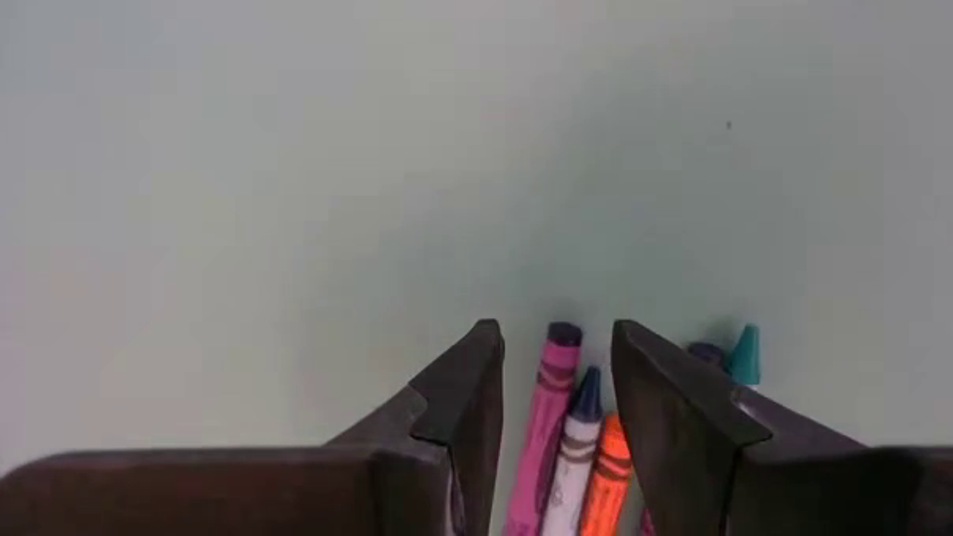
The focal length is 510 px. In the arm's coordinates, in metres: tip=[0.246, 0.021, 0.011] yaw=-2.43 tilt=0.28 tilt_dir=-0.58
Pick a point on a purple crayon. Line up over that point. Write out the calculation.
Purple crayon: at (559, 360)
Where the gripper would land: (557, 346)
Gap right in the picture ≈ 0.000 m
Gap up in the picture ≈ -0.003 m
Picture right, in the arm's axes = (cos(yaw), sin(yaw)) = (cos(-2.43), sin(-2.43)) = (-0.757, -0.653)
Picture up, in the arm's axes = (-sin(yaw), cos(yaw)) = (0.653, -0.757)
Move = gap right × picture right + gap up × picture up = 0.000 × (-0.757, -0.653) + (-0.003) × (0.653, -0.757) = (-0.002, 0.002) m
New position = tip + move = (0.246, 0.021) + (-0.002, 0.002) = (0.244, 0.023) m
Length of the move = √((-0.002)² + 0.002²) = 0.003 m
Already lined up (within 0.02 m)? 0.003 < 0.02, so yes
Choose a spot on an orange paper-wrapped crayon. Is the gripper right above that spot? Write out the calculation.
Orange paper-wrapped crayon: at (611, 467)
Where the gripper would land: (557, 346)
Gap right in the picture ≈ 0.011 m
Gap up in the picture ≈ -0.027 m
Picture right, in the arm's axes = (cos(yaw), sin(yaw)) = (cos(-2.43), sin(-2.43)) = (-0.757, -0.653)
Picture up, in the arm's axes = (-sin(yaw), cos(yaw)) = (0.653, -0.757)
Move = gap right × picture right + gap up × picture up = 0.011 × (-0.757, -0.653) + (-0.027) × (0.653, -0.757) = (-0.026, 0.013) m
New position = tip + move = (0.246, 0.021) + (-0.026, 0.013) = (0.220, 0.034) m
Length of the move = √((-0.026)² + 0.013²) = 0.029 m
Lined up (within 0.02 m)? 0.029 ≥ 0.02, so no
